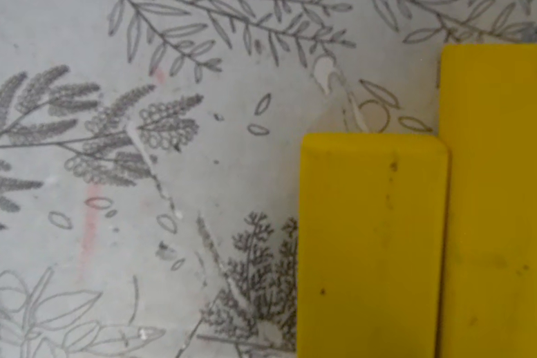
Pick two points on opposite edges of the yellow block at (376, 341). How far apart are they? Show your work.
True span ≈ 3.0 cm
Opposite edges: (298, 340), (436, 343)
Span in the image = √((436 − 298)² + (343 − 340)²) = 138 px
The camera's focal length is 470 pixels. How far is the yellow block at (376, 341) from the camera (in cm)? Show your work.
Distance = focal length × true span ÷ span in the image = 470 × 3.0 ÷ 138 = 10.2 cm
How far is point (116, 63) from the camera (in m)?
0.102
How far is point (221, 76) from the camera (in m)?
0.103
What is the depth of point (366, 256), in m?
0.095
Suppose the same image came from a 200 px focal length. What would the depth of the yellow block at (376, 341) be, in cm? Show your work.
Distance = focal length × true span ÷ span in the image = 200 × 3.0 ÷ 138 = 4.3 cm
